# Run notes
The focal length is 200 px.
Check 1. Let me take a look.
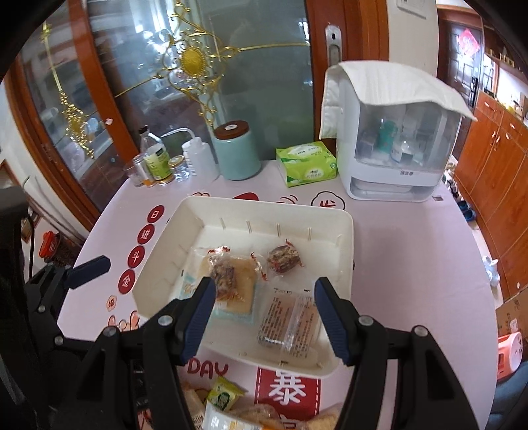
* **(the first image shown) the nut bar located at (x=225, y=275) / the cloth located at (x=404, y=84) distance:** 43.4 cm
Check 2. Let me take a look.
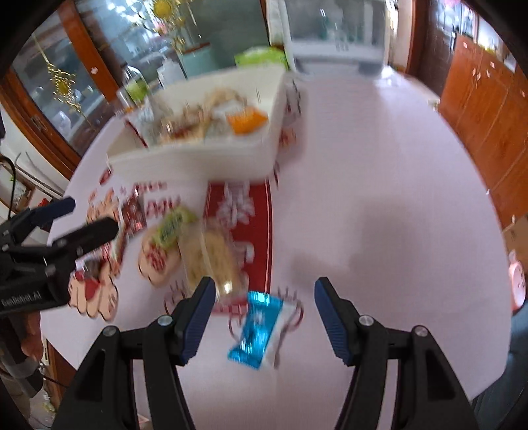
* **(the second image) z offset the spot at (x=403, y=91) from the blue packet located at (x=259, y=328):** 17.0 cm
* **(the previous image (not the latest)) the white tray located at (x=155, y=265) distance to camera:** 31.2 cm
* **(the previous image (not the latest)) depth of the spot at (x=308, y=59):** 35.3 cm
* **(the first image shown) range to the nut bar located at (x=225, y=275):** 30.2 cm
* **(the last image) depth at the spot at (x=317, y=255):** 22.5 cm
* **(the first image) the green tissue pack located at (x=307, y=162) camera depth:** 43.8 cm
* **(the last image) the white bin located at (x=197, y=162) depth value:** 24.6 cm
